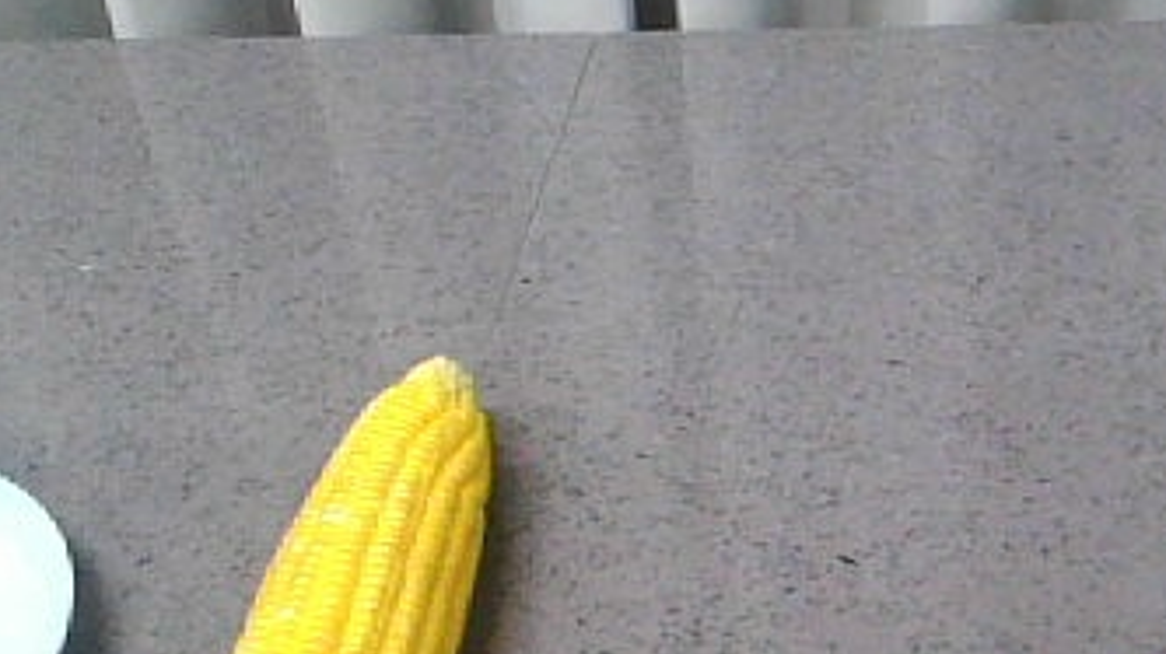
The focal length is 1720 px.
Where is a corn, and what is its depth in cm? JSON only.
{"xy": [348, 652], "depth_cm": 39.0}
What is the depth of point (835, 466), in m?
0.515
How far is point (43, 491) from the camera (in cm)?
51.8
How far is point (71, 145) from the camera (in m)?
0.712
